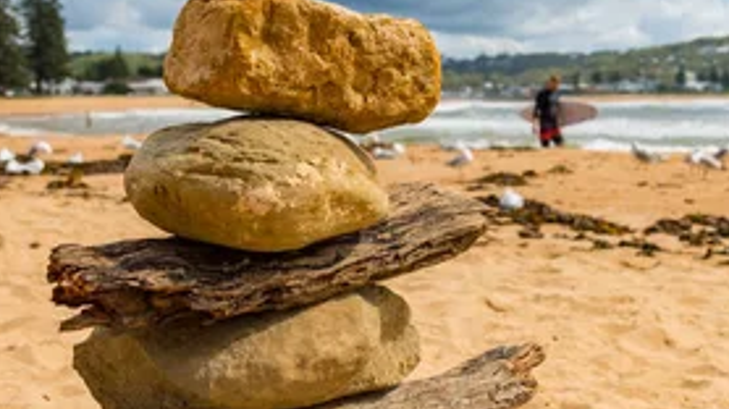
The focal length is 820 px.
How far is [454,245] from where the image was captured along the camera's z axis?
13.7 feet

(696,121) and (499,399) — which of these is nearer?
(499,399)

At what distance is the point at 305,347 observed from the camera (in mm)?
3815

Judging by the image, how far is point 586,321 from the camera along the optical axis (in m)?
7.73

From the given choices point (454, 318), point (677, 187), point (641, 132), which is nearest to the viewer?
point (454, 318)

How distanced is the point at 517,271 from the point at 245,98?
21.3 feet

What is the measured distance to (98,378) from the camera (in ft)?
13.1

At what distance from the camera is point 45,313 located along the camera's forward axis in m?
8.09

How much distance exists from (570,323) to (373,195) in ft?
14.3

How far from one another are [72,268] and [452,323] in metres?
4.72

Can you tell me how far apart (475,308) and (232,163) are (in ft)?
16.5

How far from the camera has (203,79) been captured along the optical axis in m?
3.79

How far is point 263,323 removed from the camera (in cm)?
382

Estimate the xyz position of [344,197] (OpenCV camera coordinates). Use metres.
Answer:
(-0.07, -0.03, 3.80)

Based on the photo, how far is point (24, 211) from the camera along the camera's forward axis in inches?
545

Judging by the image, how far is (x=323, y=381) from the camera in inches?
153

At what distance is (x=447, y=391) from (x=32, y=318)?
5.08 meters

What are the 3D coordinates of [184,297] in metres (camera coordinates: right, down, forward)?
(-0.71, 0.38, 3.52)

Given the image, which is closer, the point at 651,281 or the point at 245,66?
the point at 245,66

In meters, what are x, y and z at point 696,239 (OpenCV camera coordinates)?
(4.81, 0.52, 11.40)

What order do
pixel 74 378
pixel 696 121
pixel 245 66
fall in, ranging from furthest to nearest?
pixel 696 121, pixel 74 378, pixel 245 66

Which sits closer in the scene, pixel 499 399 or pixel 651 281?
pixel 499 399

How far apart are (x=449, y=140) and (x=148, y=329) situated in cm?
3198
